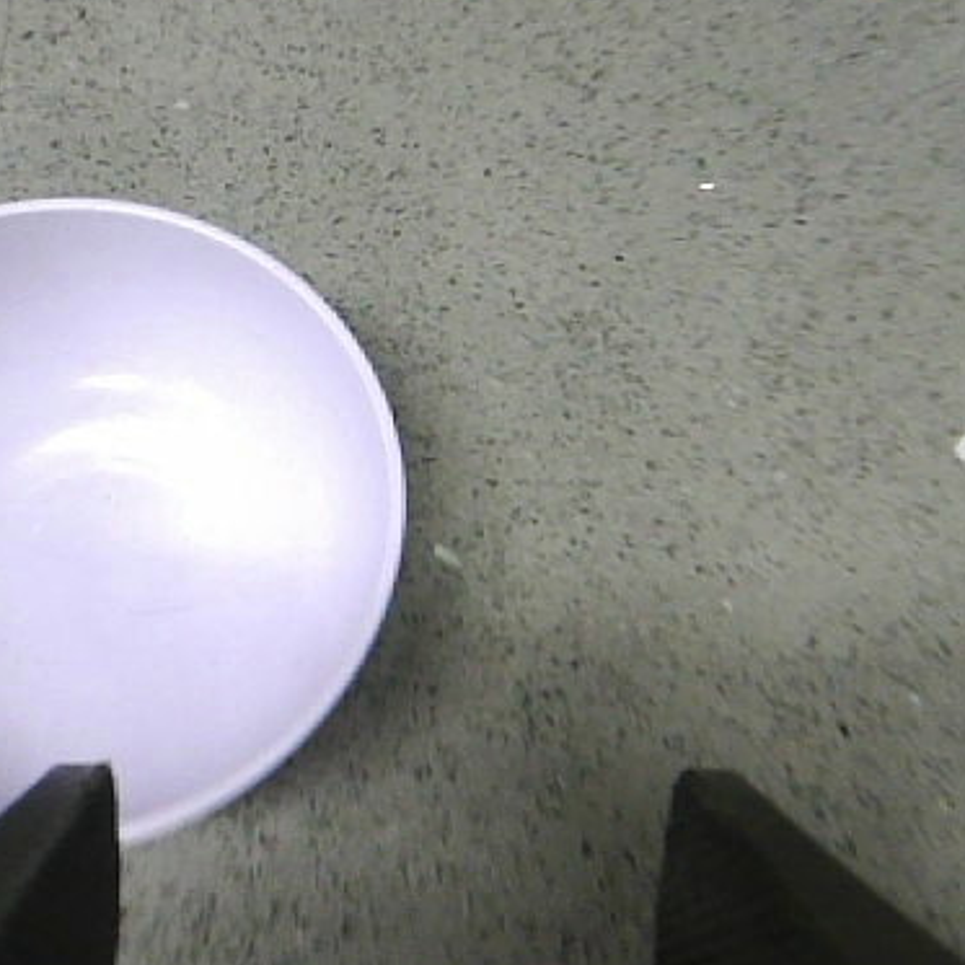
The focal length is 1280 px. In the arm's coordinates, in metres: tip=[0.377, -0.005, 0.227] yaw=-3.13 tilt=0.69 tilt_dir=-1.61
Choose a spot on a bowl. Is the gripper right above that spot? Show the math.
Bowl: at (53, 490)
Going straight down, the gripper lands at: (340, 919)
Gap right in the image ≈ -0.070 m
Gap up in the image ≈ 0.095 m
Image right, in the arm's axes = (cos(yaw), sin(yaw)) = (cos(-3.13), sin(-3.13)) = (-1.000, -0.012)
Image up, in the arm's axes = (-sin(yaw), cos(yaw)) = (0.012, -1.000)
Move = gap right · image right + gap up · image up = -0.070 · (-1.000, -0.012) + 0.095 · (0.012, -1.000) = (0.071, -0.094) m
Goal = tip + move = (0.377, -0.005) + (0.071, -0.094) = (0.448, -0.099) m
Length of the move = √(0.071² + (-0.094)²) = 0.118 m
Lined up (within 0.02 m)? 0.118 ≥ 0.02, so no
